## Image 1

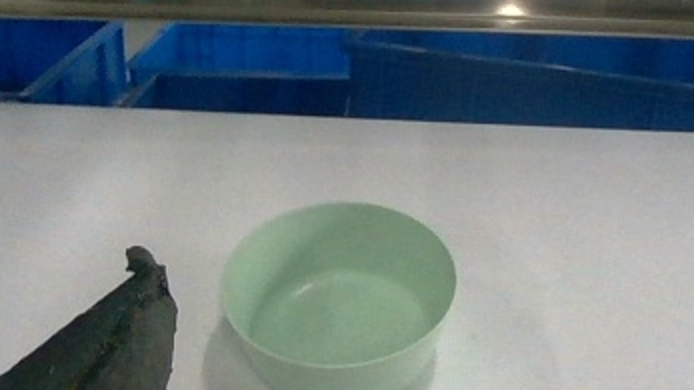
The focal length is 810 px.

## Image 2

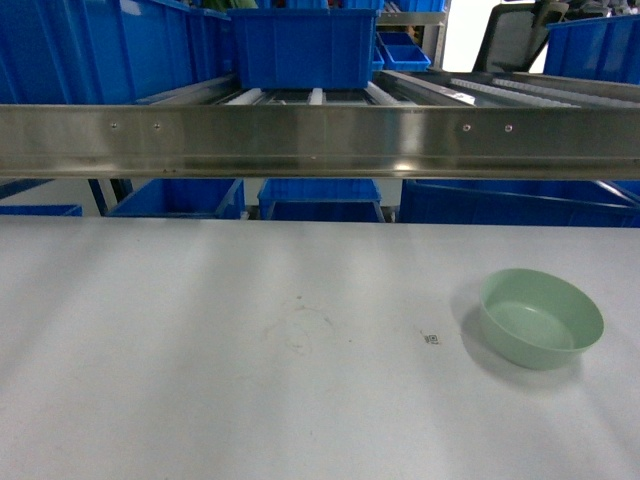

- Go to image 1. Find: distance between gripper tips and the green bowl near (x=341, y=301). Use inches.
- I'd put it at 14.4 in.
